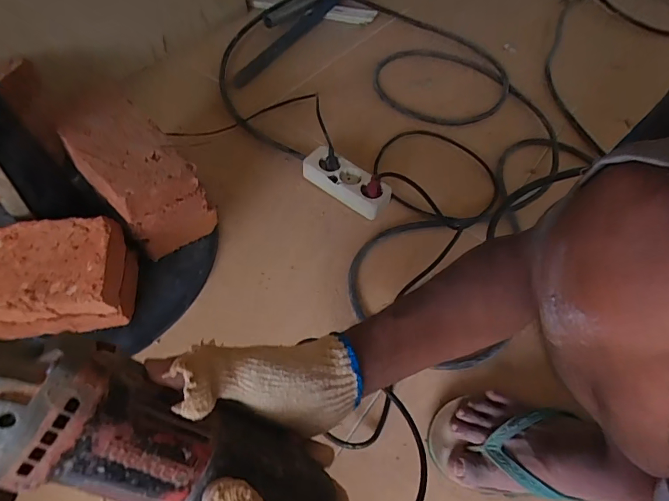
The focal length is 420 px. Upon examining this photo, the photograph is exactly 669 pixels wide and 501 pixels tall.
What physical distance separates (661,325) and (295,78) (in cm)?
103.2

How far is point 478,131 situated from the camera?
0.861 meters

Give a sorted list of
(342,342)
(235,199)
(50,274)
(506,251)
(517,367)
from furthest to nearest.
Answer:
(235,199)
(517,367)
(50,274)
(506,251)
(342,342)

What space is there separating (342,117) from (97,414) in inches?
28.19

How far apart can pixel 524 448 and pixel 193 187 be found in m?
0.504

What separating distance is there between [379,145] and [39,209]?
1.997ft

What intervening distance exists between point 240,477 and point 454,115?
0.896 meters

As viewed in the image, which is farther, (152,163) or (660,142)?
(152,163)

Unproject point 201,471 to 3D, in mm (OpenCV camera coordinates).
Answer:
(-71, 119, 234)

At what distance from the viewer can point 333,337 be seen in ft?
1.056

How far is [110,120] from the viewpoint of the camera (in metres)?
0.511

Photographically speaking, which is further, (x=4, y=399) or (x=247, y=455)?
(x=247, y=455)

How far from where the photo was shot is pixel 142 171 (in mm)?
491

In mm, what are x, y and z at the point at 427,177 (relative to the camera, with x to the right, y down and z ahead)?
(166, -131, 736)

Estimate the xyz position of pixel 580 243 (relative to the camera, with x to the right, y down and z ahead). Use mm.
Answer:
(113, -3, 188)

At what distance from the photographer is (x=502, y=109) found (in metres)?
0.885

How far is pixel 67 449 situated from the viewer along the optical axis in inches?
7.95

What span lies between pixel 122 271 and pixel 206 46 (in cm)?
75.3

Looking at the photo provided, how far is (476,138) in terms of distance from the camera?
84.8 cm

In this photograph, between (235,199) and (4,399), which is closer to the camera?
(4,399)

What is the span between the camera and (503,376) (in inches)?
22.90

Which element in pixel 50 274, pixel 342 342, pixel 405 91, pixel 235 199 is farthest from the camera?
pixel 405 91

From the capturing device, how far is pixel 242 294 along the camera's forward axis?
62.7 cm
